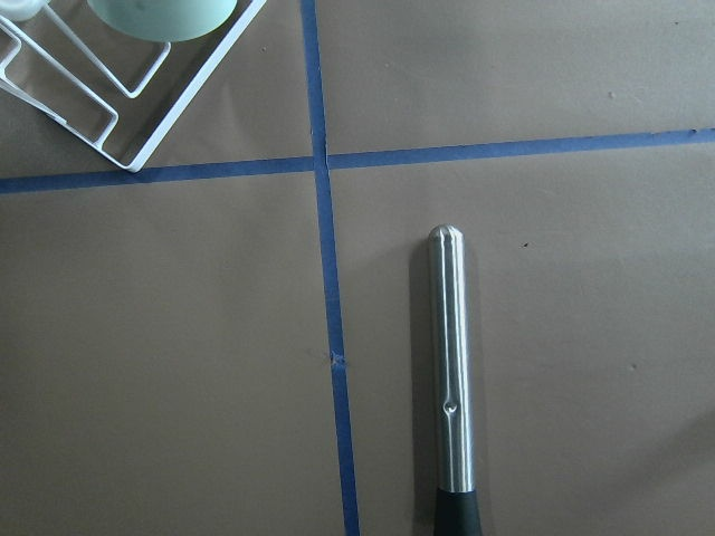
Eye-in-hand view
Guess how far pixel column 457, row 343 is from the lens. Approximately 0.342 m.
distance camera pixel column 522, row 242 About 0.359 m from the camera.
How much distance separates the camera from pixel column 50, row 377? Approximately 0.339 m.
distance from camera to pixel column 314, row 290? 0.350 m.
Need depth of pixel column 391, row 79 from the camera. Around 0.353 m.
Tell me if pixel column 92, row 271 is nearer to the camera than 0.79 m. (yes/no) Yes
